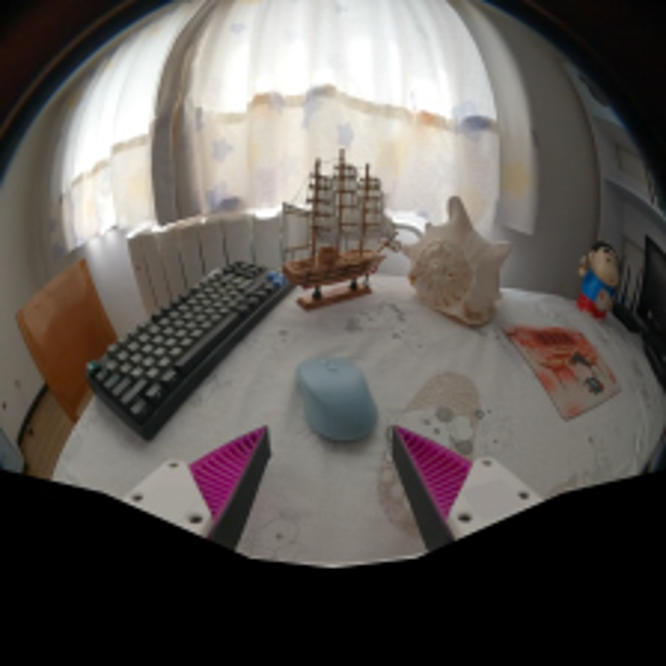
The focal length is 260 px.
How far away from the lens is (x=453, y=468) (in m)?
0.097

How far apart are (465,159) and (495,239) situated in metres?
0.295

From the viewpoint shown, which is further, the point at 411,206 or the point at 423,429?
the point at 411,206

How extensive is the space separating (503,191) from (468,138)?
22.8cm

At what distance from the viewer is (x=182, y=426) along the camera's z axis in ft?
0.659

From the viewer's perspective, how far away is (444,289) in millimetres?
382

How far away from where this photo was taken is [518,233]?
24.35 inches

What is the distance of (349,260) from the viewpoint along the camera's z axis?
15.27 inches

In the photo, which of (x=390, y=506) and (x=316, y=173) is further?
(x=316, y=173)

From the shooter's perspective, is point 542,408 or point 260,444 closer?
point 260,444

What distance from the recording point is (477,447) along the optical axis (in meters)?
0.195

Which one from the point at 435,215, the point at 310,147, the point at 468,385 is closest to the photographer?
the point at 468,385

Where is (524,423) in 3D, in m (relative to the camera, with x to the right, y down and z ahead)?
(0.206, 0.099, 0.209)

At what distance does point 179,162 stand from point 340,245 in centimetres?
50.5

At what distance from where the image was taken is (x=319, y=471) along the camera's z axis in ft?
0.598

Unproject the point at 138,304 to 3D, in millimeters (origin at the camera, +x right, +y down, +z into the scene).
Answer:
(-827, -116, 867)

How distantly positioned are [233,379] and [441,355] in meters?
0.248

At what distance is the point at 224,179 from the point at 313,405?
0.708 metres

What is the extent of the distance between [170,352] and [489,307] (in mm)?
450

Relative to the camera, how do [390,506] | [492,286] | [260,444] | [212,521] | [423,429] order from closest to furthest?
[212,521]
[260,444]
[390,506]
[423,429]
[492,286]

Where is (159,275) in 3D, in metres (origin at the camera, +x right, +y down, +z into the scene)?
(-0.580, -0.190, 0.708)

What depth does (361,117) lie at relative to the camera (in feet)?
1.628

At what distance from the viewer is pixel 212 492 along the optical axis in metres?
0.079
